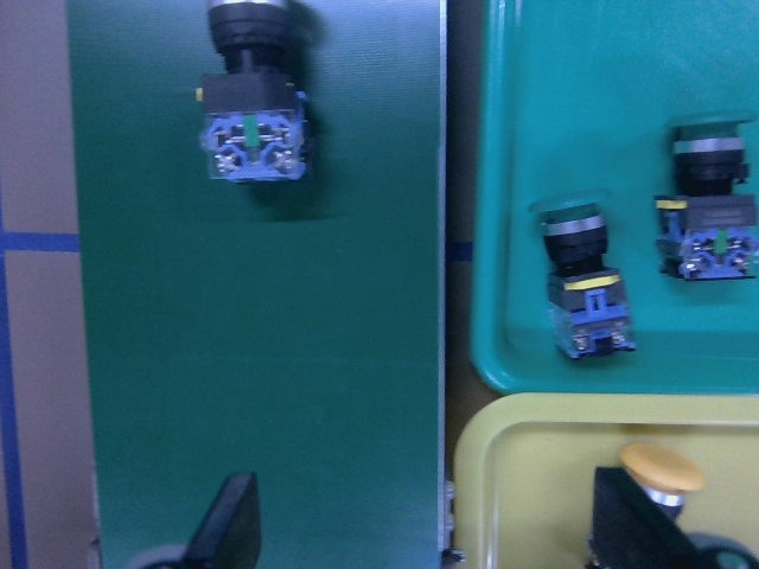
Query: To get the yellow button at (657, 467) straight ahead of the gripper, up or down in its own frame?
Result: Down
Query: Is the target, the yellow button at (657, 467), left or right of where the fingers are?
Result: Right
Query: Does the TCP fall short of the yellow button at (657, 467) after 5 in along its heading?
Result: No
